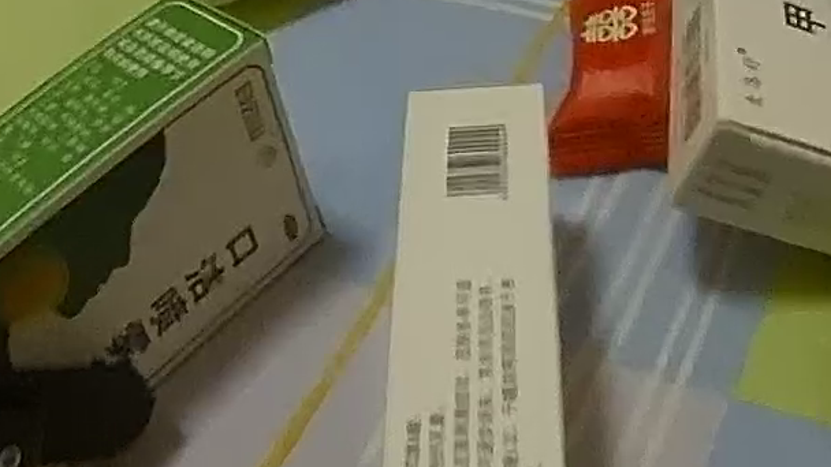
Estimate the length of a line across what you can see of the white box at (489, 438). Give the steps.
Real size ≈ 2.3 cm
Edge pixels: (383, 438), (565, 438)
Size in pixels = 565 - 383 = 182 px
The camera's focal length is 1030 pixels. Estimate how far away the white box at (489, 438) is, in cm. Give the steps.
Distance from the camera = focal length × real size / size in pixels = 1030 × 2.3 / 182 = 13.0 cm
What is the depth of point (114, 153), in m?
0.17
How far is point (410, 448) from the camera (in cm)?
12.9
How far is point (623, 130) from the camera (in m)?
0.22
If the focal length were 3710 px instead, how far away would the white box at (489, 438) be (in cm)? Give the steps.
Distance from the camera = focal length × real size / size in pixels = 3710 × 2.3 / 182 = 46.9 cm
